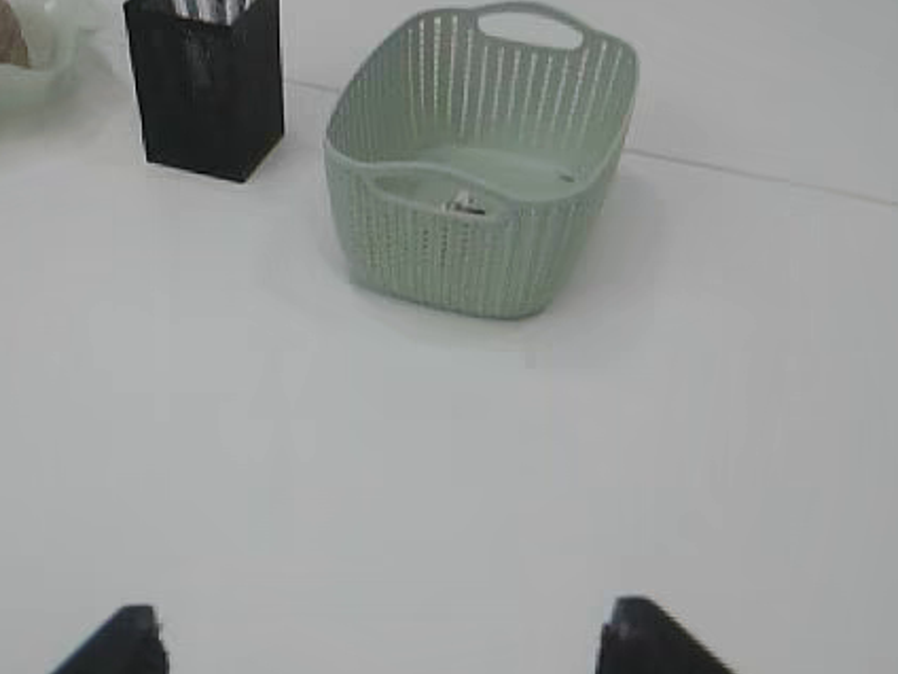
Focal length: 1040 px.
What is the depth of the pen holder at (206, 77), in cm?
67.2
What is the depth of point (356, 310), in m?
0.591
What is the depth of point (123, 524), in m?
0.474
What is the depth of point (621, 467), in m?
0.510
